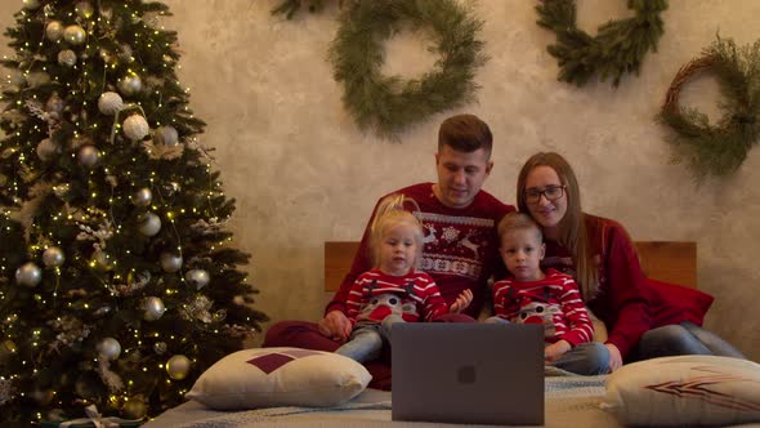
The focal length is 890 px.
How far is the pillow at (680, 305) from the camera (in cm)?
277.0
